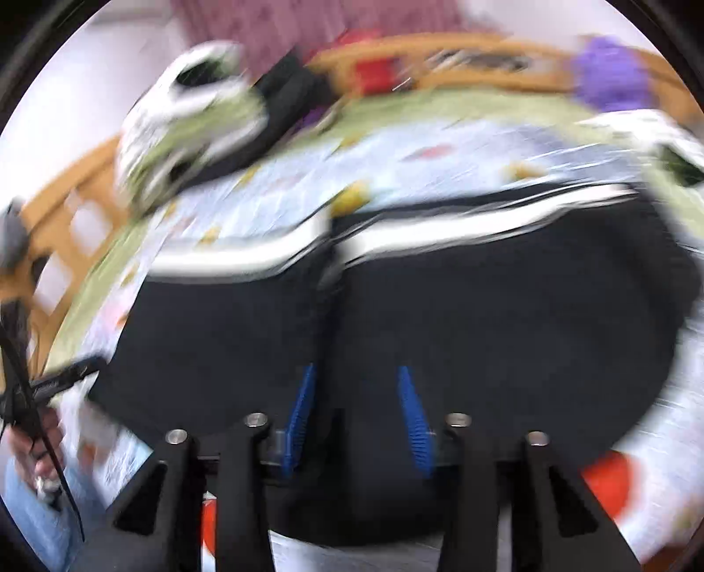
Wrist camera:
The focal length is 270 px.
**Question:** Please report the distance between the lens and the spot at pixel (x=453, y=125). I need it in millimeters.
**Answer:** about 434 mm

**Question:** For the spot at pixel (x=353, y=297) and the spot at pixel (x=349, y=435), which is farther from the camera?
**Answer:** the spot at pixel (x=353, y=297)

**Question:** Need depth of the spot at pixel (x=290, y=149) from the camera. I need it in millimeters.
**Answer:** about 625 mm

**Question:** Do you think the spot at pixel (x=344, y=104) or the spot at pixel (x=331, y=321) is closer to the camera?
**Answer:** the spot at pixel (x=331, y=321)

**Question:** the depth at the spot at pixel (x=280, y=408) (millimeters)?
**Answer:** about 86 mm

